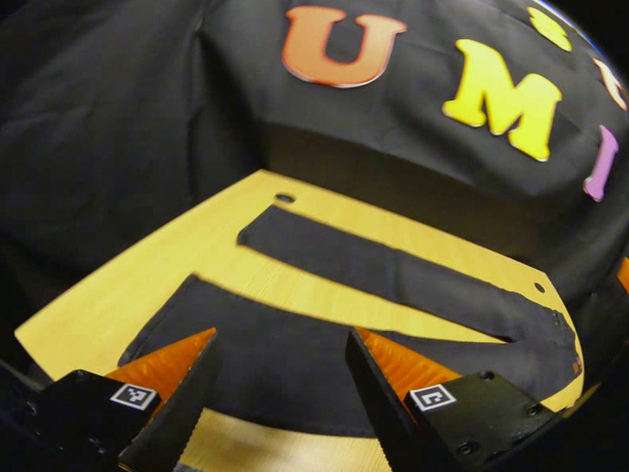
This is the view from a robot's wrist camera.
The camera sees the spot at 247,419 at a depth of 16.6 cm.
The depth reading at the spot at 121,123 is 49.6 cm.
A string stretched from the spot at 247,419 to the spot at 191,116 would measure 85.4 cm.
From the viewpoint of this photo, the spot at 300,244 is 44.4 cm away.
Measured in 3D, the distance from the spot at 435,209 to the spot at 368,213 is 22.3 cm.
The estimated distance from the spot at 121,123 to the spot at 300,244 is 63.4 cm.
